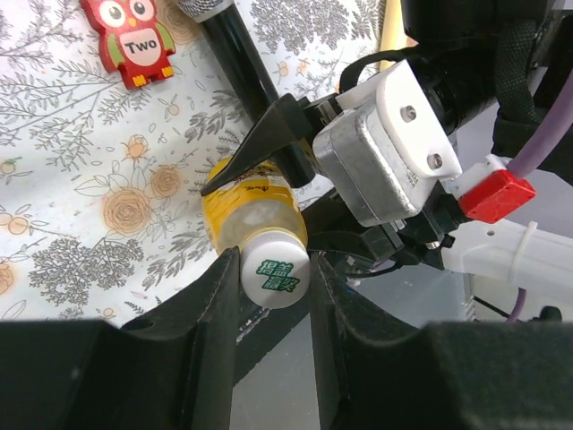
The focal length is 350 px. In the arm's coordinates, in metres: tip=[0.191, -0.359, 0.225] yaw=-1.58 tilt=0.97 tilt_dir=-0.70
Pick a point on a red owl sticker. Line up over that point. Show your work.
Red owl sticker: pixel (136, 45)
Spot straight below the gripper: (219, 241)
Error right in the picture ≈ 0.014 m, after correcting for the viewing angle (in raw pixels, the point is left of the landing spot)
Error up in the picture ≈ 0.125 m
Picture right, in the arm's axes = (cos(yaw), sin(yaw)) = (cos(-1.58), sin(-1.58)) = (-0.009, -1.000)
Picture up, in the arm's axes = (-sin(yaw), cos(yaw)) = (1.000, -0.009)
Move = error right × picture right + error up × picture up = 0.014 × (-0.009, -1.000) + 0.125 × (1.000, -0.009) = (0.125, -0.015) m
New position = tip + move = (0.191, -0.359) + (0.125, -0.015) = (0.316, -0.374) m
Length of the move = √(0.125² + (-0.015)²) = 0.126 m
Lined up already (within 0.02 m)? 0.126 ≥ 0.02, so no
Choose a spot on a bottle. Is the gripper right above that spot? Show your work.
Bottle: pixel (253, 215)
Spot straight below the gripper: (219, 241)
Error right in the picture ≈ 0.011 m
Error up in the picture ≈ 0.014 m
Picture right, in the arm's axes = (cos(yaw), sin(yaw)) = (cos(-1.58), sin(-1.58)) = (-0.009, -1.000)
Picture up, in the arm's axes = (-sin(yaw), cos(yaw)) = (1.000, -0.009)
Move = error right × picture right + error up × picture up = 0.011 × (-0.009, -1.000) + 0.014 × (1.000, -0.009) = (0.014, -0.011) m
New position = tip + move = (0.191, -0.359) + (0.014, -0.011) = (0.205, -0.370) m
Length of the move = √(0.014² + (-0.011)²) = 0.018 m
Lined up (within 0.02 m)? 0.018 < 0.02, so yes
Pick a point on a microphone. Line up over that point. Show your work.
Microphone: pixel (219, 20)
Spot straight below the gripper: (219, 241)
Error right in the picture ≈ 0.074 m
Error up in the picture ≈ 0.151 m
Picture right, in the arm's axes = (cos(yaw), sin(yaw)) = (cos(-1.58), sin(-1.58)) = (-0.009, -1.000)
Picture up, in the arm's axes = (-sin(yaw), cos(yaw)) = (1.000, -0.009)
Move = error right × picture right + error up × picture up = 0.074 × (-0.009, -1.000) + 0.151 × (1.000, -0.009) = (0.150, -0.075) m
New position = tip + move = (0.191, -0.359) + (0.150, -0.075) = (0.341, -0.434) m
Length of the move = √(0.150² + (-0.075)²) = 0.168 m
Lined up already (within 0.02 m)? 0.168 ≥ 0.02, so no
